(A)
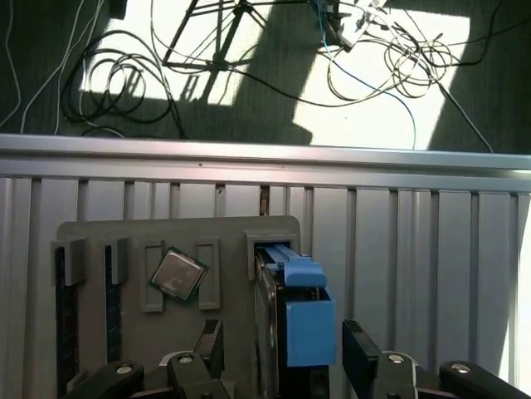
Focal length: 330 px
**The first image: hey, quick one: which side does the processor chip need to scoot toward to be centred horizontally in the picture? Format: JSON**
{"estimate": "right"}

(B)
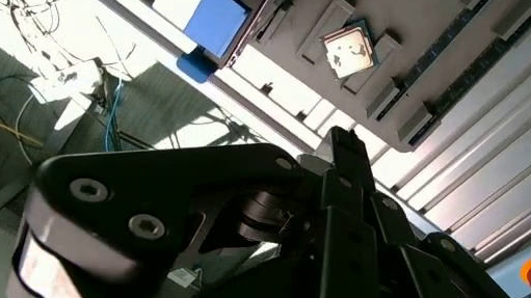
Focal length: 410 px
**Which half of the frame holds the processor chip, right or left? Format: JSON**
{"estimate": "right"}

